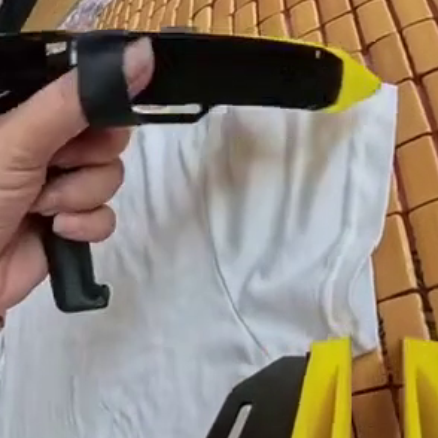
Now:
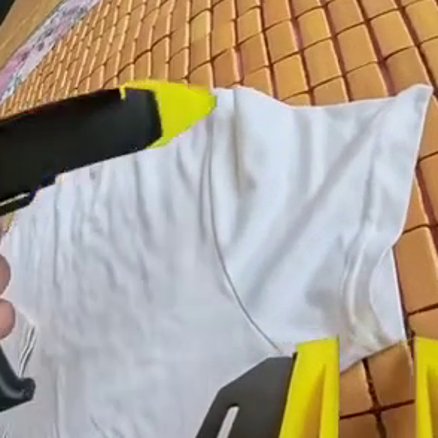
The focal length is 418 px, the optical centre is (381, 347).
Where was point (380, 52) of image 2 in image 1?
[364, 40]
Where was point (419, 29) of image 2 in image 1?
[402, 14]
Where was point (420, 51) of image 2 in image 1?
[402, 36]
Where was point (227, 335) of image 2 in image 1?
[218, 328]
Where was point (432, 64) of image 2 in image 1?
[413, 50]
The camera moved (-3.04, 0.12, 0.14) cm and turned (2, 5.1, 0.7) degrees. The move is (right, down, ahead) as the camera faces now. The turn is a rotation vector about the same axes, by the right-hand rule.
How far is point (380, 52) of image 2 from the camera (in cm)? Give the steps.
Match in image 1: (364, 40)
Lens distortion: too large to triangulate
Estimated depth ≈ 20.9 cm
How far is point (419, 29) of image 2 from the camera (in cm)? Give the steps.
Match in image 1: (402, 14)
Lens distortion: too large to triangulate
Estimated depth ≈ 20.2 cm
